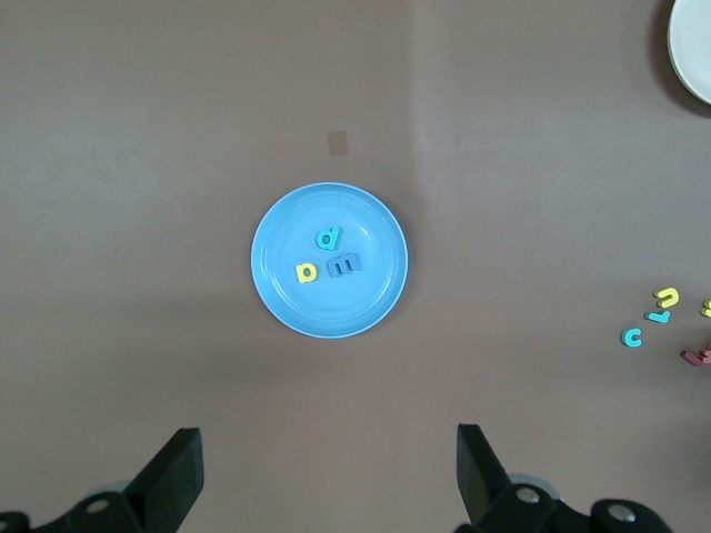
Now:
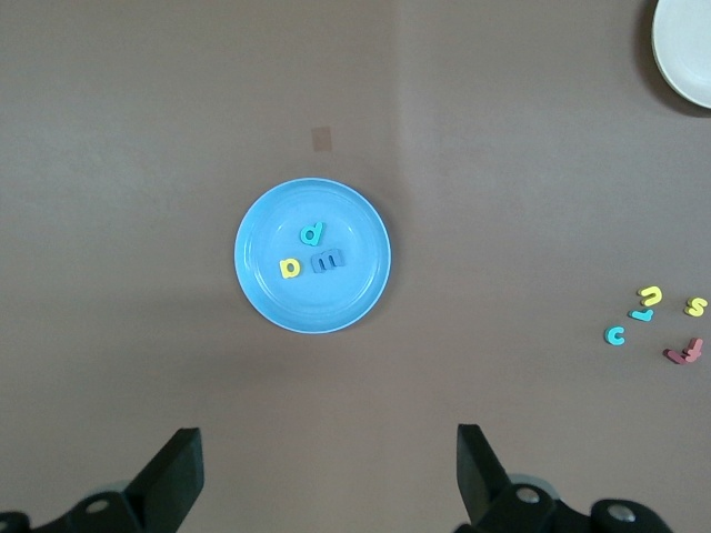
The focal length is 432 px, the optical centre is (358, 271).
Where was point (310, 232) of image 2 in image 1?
[326, 237]
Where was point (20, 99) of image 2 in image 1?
[35, 105]
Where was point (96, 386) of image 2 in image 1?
[111, 393]
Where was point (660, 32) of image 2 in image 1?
[676, 34]
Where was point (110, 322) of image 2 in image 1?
[125, 328]
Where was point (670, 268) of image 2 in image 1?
[686, 269]
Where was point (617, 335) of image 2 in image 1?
[634, 337]
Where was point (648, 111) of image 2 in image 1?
[663, 113]
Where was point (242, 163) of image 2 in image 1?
[258, 168]
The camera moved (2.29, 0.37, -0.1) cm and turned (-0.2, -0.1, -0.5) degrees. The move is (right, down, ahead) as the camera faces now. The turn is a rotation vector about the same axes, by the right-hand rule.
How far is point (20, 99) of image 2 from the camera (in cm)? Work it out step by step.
Match in image 1: (35, 105)
Lens distortion: small
Corrected for the turn = (35, 105) rotated by (0.2, 0.1, 0.5) degrees = (37, 101)
Shift in x = 37 - 20 = 17 px
Pixels from centre = 37 - 358 = -321 px
Depth = (focal length · move right - pixels from centre · move ahead) / shift = (432 · 2.29 - (-321) · (-0.1)) / 17 = (989.28 - 32.1) / 17 = 957.18 / 17 = 56.3 cm
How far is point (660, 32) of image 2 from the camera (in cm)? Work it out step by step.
Match in image 1: (676, 34)
Lens distortion: small
Corrected for the turn = (676, 34) rotated by (0.2, 0.1, 0.5) degrees = (680, 35)
Shift in x = 680 - 660 = 20 px
Pixels from centre = 680 - 358 = 322 px
Depth = (focal length · move right - pixels from centre · move ahead) / shift = (432 · 2.29 - 322 · (-0.1)) / 20 = (989.28 - (-32.2)) / 20 = 1021.48 / 20 = 51.1 cm
